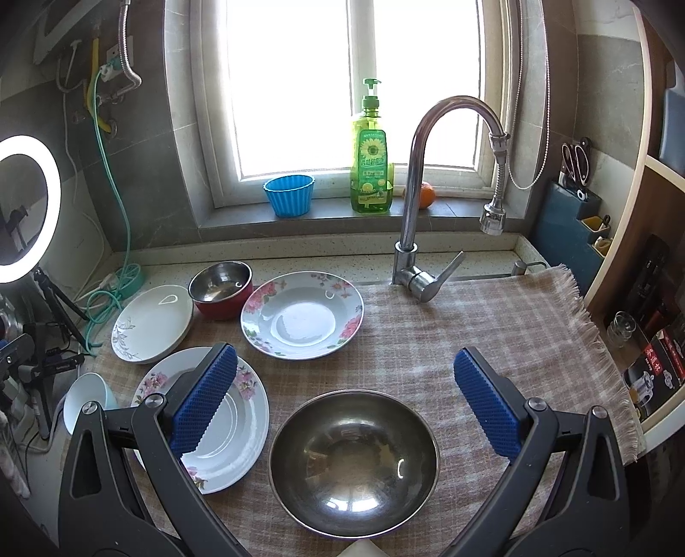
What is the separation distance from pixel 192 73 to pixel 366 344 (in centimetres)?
69.1

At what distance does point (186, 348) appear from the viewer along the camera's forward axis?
13.70 inches

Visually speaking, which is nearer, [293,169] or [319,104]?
[319,104]

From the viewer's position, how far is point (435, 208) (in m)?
0.581

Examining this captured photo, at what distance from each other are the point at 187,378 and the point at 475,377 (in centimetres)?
11.2

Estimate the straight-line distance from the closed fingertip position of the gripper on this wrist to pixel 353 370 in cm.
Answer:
21.8

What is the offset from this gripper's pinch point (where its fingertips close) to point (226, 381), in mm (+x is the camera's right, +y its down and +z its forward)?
(-52, 11, -29)

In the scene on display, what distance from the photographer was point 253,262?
0.579m

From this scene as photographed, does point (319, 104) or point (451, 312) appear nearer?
point (451, 312)

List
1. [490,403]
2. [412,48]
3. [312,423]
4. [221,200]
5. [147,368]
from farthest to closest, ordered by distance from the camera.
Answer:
[221,200] > [412,48] > [147,368] > [312,423] > [490,403]

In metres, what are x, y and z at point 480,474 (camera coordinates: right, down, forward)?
(0.153, 0.227, 0.199)

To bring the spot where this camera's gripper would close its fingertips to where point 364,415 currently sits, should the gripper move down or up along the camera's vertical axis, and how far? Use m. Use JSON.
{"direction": "down", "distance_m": 0.103}

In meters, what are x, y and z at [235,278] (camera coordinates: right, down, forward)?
(-0.188, 0.013, 0.434)

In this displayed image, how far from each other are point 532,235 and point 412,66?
1.691 feet

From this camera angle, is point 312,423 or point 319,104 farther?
point 319,104

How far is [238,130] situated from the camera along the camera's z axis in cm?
55.4

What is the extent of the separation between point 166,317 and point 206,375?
416 mm

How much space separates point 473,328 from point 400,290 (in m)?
0.140

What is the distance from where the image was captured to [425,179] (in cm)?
65.8

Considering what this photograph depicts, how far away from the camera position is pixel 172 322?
38.9 centimetres

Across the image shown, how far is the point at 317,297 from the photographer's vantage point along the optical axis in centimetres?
42.7

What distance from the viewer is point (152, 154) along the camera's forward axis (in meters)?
0.427

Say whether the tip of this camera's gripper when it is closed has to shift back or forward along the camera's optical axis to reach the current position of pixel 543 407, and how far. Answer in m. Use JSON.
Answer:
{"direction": "back", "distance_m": 0.069}

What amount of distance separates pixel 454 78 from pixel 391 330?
62.2 cm

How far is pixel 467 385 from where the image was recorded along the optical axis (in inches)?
3.80

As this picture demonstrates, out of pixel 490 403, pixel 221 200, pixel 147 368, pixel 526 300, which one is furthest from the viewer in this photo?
pixel 221 200

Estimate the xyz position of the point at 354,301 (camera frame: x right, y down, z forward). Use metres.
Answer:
(0.016, 0.045, 0.390)
